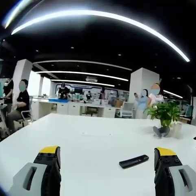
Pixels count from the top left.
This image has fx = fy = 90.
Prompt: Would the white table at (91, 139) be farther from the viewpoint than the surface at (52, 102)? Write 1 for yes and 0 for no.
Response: 0

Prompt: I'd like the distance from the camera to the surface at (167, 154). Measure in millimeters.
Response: Seen from the camera, the surface at (167, 154) lies at a depth of 57mm.

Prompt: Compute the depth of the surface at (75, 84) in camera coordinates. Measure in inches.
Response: Seen from the camera, the surface at (75, 84) lies at a depth of 193.3in.

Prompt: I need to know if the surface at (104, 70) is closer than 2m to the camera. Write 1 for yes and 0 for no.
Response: 0

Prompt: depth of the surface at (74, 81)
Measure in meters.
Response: The surface at (74, 81) lies at roughly 4.900m from the camera.

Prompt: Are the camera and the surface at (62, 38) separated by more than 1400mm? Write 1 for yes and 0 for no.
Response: 1

